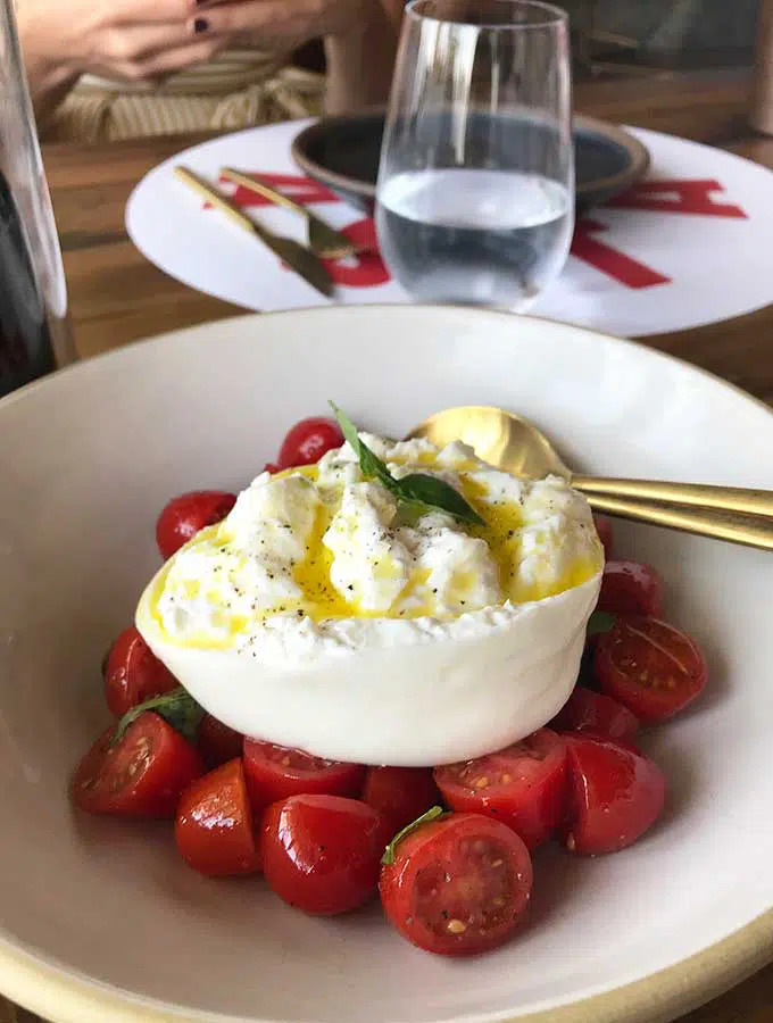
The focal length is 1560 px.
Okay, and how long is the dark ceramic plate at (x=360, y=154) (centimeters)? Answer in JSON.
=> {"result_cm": 21.9}
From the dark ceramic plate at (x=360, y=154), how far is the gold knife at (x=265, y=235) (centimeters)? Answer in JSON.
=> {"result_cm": 11.0}
